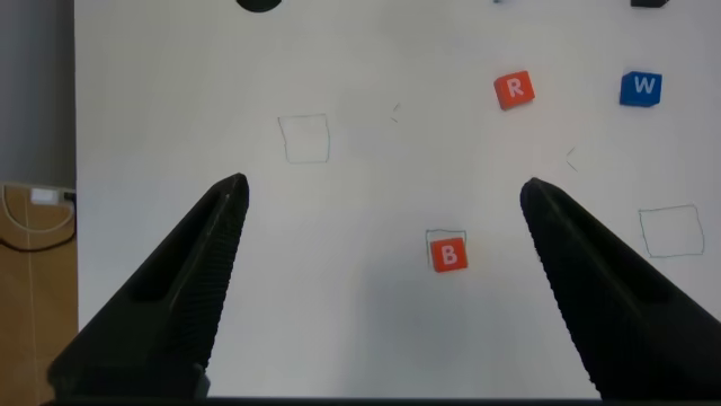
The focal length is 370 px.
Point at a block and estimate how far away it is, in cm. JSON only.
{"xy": [642, 84], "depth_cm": 35.2}
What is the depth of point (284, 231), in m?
0.368
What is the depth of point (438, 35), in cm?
37.4
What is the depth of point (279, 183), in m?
0.370
